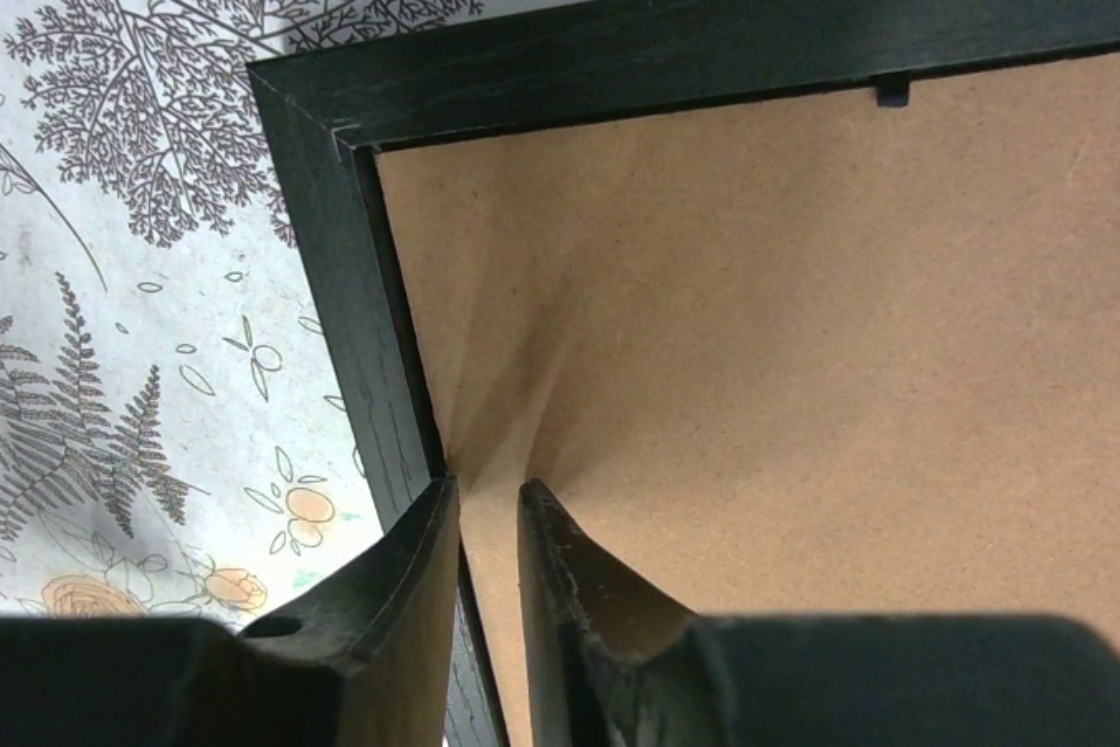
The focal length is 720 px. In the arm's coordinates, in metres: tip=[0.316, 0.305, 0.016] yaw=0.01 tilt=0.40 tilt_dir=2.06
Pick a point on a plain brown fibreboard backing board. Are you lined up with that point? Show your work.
Plain brown fibreboard backing board: at (797, 314)
Where the gripper would land: (490, 481)
Offset right in the image ≈ 0.054 m
Offset up in the image ≈ 0.042 m
Image right, in the arm's axes = (cos(yaw), sin(yaw)) = (cos(0.01), sin(0.01)) = (1.000, 0.010)
Image up, in the arm's axes = (-sin(yaw), cos(yaw)) = (-0.010, 1.000)
Move = offset right × image right + offset up × image up = 0.054 × (1.000, 0.010) + 0.042 × (-0.010, 1.000) = (0.054, 0.043) m
Goal = tip + move = (0.316, 0.305) + (0.054, 0.043) = (0.370, 0.348) m
Length of the move = √(0.054² + 0.043²) = 0.069 m
Lined up (within 0.02 m)? 0.069 ≥ 0.02, so no
